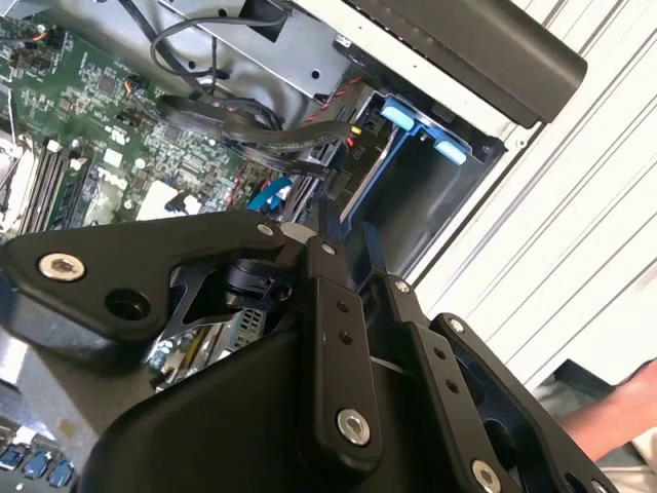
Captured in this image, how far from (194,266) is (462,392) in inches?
2.50

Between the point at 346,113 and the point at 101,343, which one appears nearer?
the point at 101,343

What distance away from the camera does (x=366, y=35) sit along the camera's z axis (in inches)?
6.61

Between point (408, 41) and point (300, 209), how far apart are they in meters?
0.101

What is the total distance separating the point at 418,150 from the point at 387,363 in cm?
24.7

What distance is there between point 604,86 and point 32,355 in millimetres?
408

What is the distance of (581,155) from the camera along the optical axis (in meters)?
0.354

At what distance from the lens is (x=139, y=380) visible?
69 mm

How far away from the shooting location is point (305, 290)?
0.103 m

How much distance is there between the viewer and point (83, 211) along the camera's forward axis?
0.364m

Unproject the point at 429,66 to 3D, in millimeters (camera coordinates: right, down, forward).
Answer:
(44, -76, 172)

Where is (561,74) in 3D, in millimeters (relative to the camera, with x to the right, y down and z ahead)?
(100, -73, 173)

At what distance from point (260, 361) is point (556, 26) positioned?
357mm

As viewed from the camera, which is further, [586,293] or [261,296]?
[586,293]

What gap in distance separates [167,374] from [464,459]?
40.6cm

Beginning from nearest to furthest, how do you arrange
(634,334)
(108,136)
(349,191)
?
(349,191) → (108,136) → (634,334)

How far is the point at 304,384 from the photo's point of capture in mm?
75

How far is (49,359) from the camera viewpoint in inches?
2.54

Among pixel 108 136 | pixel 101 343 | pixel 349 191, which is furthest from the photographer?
pixel 108 136

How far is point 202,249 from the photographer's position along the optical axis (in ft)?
0.304

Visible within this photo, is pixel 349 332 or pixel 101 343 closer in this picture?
pixel 101 343

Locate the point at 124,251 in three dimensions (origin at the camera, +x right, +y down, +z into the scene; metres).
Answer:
(-0.040, 0.001, 0.079)

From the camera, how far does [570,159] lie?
1.165 feet
